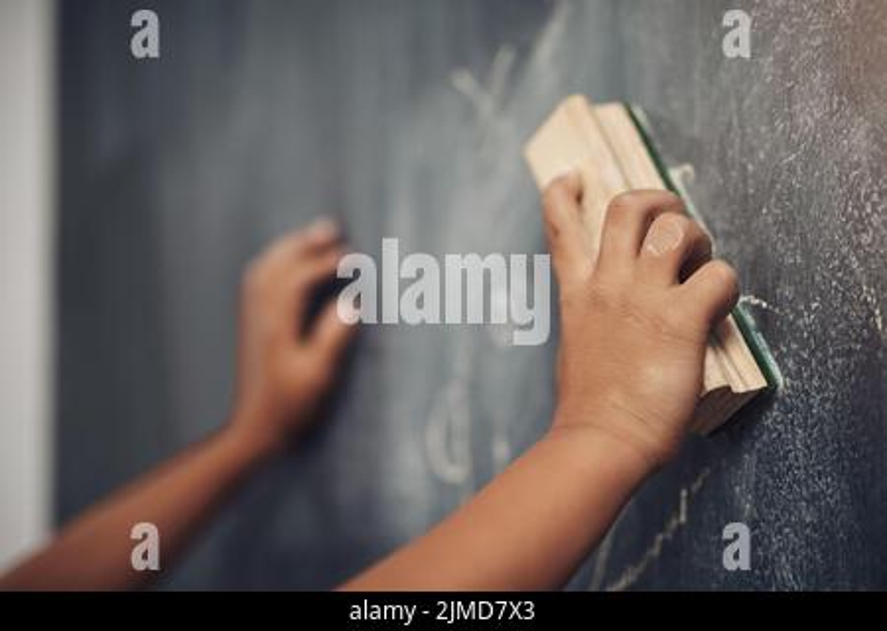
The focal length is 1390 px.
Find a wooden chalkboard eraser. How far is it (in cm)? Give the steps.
Position in the image: (639, 168)
Edges: (564, 101), (746, 401)
Size in the image = √((746 − 564)² + (401 − 101)²) = 351 px
Real size ≈ 12.5 cm
Depth = focal length × real size ÷ size in the image = 1390 × 12.5 ÷ 351 = 49.5 cm
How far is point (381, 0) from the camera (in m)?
0.728
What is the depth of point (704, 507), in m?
0.510
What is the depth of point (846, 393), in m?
0.443
